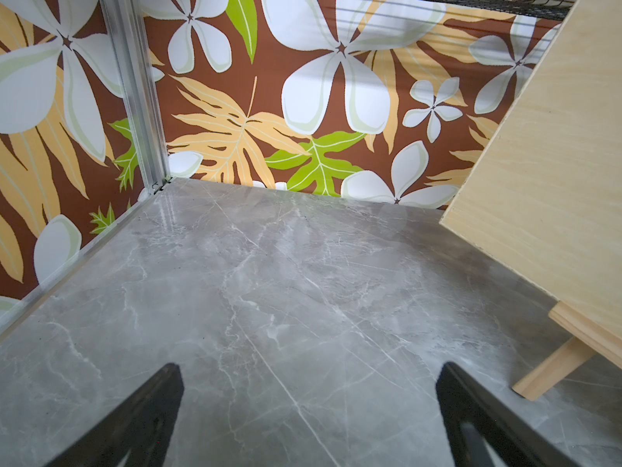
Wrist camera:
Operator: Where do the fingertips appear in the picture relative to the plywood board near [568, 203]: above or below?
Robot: In the picture, the fingertips are below the plywood board near [568, 203].
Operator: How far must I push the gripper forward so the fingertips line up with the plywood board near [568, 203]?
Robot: About 12.9 centimetres along the axis.
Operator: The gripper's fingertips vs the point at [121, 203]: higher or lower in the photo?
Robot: The gripper's fingertips are lower in the photo.
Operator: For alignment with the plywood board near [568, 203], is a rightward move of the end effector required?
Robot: yes
